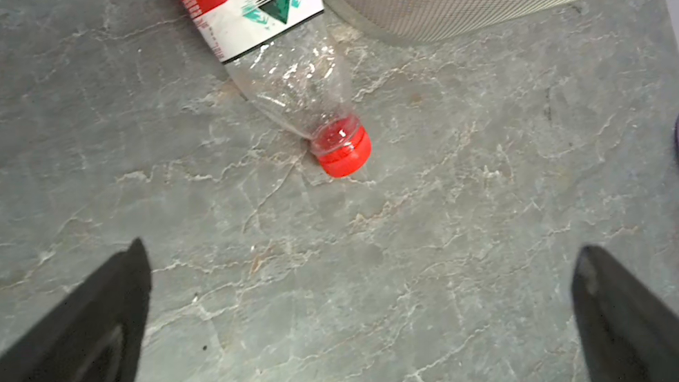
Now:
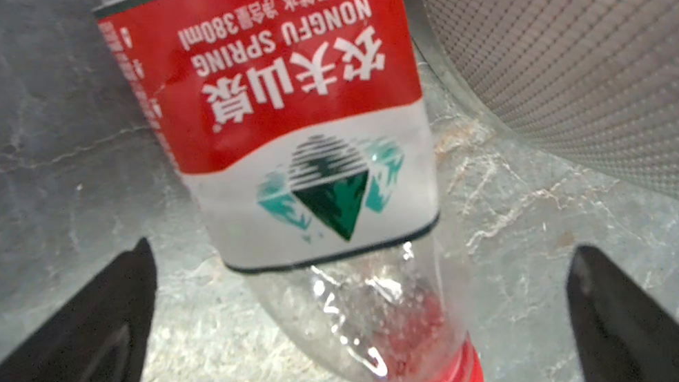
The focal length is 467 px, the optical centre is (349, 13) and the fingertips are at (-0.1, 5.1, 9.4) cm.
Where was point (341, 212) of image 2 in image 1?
[281, 11]
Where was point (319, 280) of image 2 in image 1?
[274, 53]
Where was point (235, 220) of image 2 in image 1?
[231, 26]
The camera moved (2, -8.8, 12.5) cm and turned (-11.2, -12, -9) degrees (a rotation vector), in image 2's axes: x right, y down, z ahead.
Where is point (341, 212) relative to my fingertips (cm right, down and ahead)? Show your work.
In image 1: (281, 11)
Lens distortion: small
Without the rotation = (281, 11) rotated by (11.2, 12, 9) degrees = (387, -84)
Shift in y = -84 - 212 = -296 px
Pixels from centre = -84 - 13 = -97 px
Depth = (focal length * move down - pixels from centre * move ahead) / shift = (467 * (-8.8) - (-97) * 12.5) / (-296) = (-4109.6 - (-1212.5)) / (-296) = -2897.1 / (-296) = 9.8 cm
Right of the camera ≈ -0.2 cm
Down from the camera ≈ 3.9 cm
From the fingertips = (right, down, depth) - fingertips = (-0.2, 3.9, 9.8) - (-0.1, 5.1, 9.4) = (-0.1, -1.2, 0.4) cm
Between the fingers? maybe
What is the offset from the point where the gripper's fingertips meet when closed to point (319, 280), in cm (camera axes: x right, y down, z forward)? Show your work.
In image 1: (274, 53)
Lens distortion: small
Without the rotation = (274, 53) rotated by (11.2, 12, 9) degrees = (374, -43)
Shift in y = -43 - 280 = -323 px
Pixels from centre = -43 - 13 = -56 px
Depth = (focal length * move down - pixels from centre * move ahead) / shift = (467 * (-8.8) - (-56) * 12.5) / (-323) = (-4109.6 - (-700)) / (-323) = -3409.6 / (-323) = 10.6 cm
Right of the camera ≈ -0.7 cm
Down from the camera ≈ 5.7 cm
From the fingertips = (right, down, depth) - fingertips = (-0.7, 5.7, 10.6) - (-0.1, 5.1, 9.4) = (-0.6, 0.6, 1.2) cm
Between the fingers? maybe
